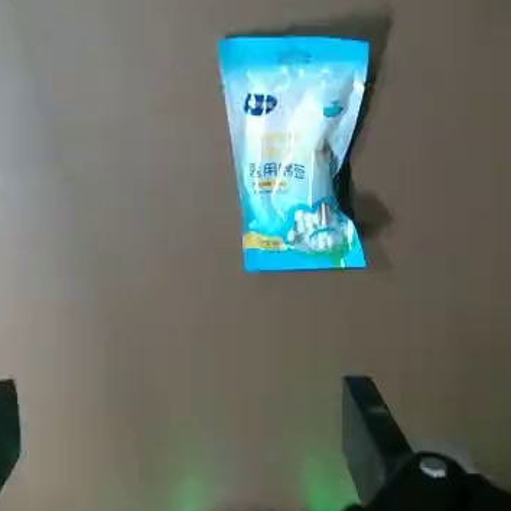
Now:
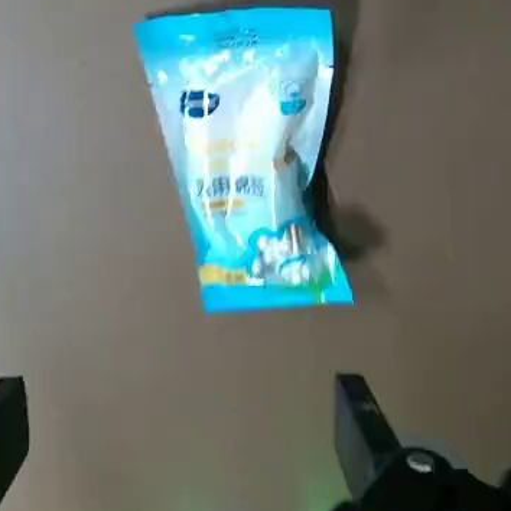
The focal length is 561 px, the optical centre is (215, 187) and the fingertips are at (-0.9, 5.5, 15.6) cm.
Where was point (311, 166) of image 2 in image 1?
[340, 160]
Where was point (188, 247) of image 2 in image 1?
[236, 217]
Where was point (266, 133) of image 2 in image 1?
[310, 130]
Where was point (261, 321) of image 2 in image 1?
[289, 279]
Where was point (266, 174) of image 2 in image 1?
[306, 162]
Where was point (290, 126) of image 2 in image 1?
[329, 126]
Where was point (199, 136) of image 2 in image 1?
[257, 129]
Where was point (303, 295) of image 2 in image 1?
[326, 260]
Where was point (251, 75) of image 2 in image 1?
[303, 86]
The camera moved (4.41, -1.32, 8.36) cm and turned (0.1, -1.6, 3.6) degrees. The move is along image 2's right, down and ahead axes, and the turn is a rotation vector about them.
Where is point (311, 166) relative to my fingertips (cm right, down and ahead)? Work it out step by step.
Match in image 1: (340, 160)
Lens distortion: small
Corrected for the turn = (340, 160) rotated by (-0.1, 1.6, -3.6) degrees = (355, 152)
Shift in x = 355 - 311 = 44 px
Pixels from centre = 355 - 215 = 140 px
Depth = (focal length × move right - pixels from centre × move ahead) / shift = (561 × 4.41 - 140 × 8.36) / 44 = (2474.01 - 1170.4) / 44 = 1303.61 / 44 = 29.6 cm
Right of the camera = (x - centre x) × depth / focal length = (311 - 215) × 29.6 / 561 = 5.1 cm
Down from the camera = (y - centre y) × depth / focal length = (166 - 187) × 29.6 / 561 = -1.1 cm
From the fingertips = (right, down, depth) - fingertips = (5.1, -1.1, 29.6) - (-0.9, 5.5, 15.6) = (6.0, -6.6, 14.0) cm
Would the fingertips close on that exact spot? no
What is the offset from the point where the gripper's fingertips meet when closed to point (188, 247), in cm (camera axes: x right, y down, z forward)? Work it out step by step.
Match in image 1: (236, 217)
Lens distortion: small
Corrected for the turn = (236, 217) rotated by (-0.1, 1.6, -3.6) degrees = (254, 216)
Shift in x = 254 - 188 = 66 px
Pixels from centre = 254 - 215 = 39 px
Depth = (focal length × move right - pixels from centre × move ahead) / shift = (561 × 4.41 - 39 × 8.36) / 66 = (2474.01 - 326.04) / 66 = 2147.97 / 66 = 32.5 cm
Right of the camera = (x - centre x) × depth / focal length = (188 - 215) × 32.5 / 561 = -1.6 cm
Down from the camera = (y - centre y) × depth / focal length = (247 - 187) × 32.5 / 561 = 3.5 cm
From the fingertips = (right, down, depth) - fingertips = (-1.6, 3.5, 32.5) - (-0.9, 5.5, 15.6) = (-0.7, -2.0, 16.9) cm
Would the fingertips close on that exact spot? no
